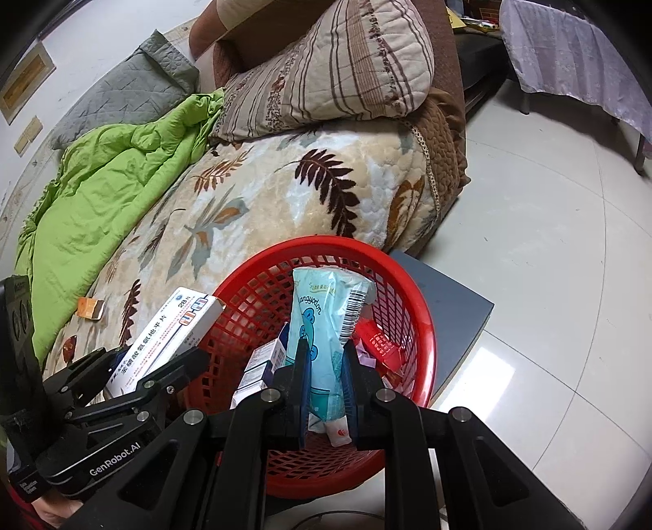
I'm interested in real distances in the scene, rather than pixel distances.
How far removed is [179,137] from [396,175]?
2.076ft

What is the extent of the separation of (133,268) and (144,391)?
43.0 centimetres

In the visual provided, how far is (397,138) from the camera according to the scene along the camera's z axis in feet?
1.00

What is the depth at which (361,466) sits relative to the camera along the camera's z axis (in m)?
0.11

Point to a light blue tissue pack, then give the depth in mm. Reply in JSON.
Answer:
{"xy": [326, 326], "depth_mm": 110}

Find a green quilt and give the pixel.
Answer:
[102,196]

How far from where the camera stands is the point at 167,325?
6.05 inches

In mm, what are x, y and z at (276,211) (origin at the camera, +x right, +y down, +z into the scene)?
(-53, -83, 287)

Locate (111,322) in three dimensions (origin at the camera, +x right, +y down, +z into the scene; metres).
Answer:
(-0.387, 0.076, 0.336)

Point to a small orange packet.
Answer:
[91, 309]

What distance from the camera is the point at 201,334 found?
0.16 m

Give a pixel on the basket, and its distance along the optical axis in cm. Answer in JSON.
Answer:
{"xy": [408, 285], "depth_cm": 16.2}

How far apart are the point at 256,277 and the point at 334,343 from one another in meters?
0.15

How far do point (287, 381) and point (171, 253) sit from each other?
13.22 inches

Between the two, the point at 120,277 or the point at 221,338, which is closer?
the point at 221,338

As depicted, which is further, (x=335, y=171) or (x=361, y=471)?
(x=335, y=171)

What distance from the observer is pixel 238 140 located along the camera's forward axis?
51.8cm

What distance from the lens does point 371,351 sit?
0.777 feet

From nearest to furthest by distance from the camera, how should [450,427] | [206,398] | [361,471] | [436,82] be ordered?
1. [450,427]
2. [361,471]
3. [206,398]
4. [436,82]

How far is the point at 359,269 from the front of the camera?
0.691ft

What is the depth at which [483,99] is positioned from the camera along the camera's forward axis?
3.304 feet

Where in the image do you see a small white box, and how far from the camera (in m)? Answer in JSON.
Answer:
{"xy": [261, 363], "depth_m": 0.203}
